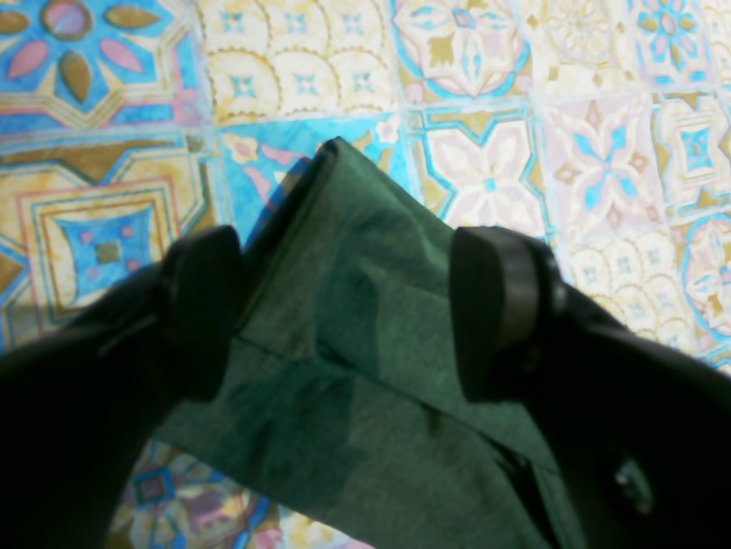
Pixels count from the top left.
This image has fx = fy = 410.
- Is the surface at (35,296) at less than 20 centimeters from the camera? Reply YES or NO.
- YES
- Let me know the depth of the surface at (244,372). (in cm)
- roughly 16.0 centimeters
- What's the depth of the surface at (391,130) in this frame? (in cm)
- roughly 20.4 centimeters
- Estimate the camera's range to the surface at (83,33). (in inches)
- roughly 6.2 inches
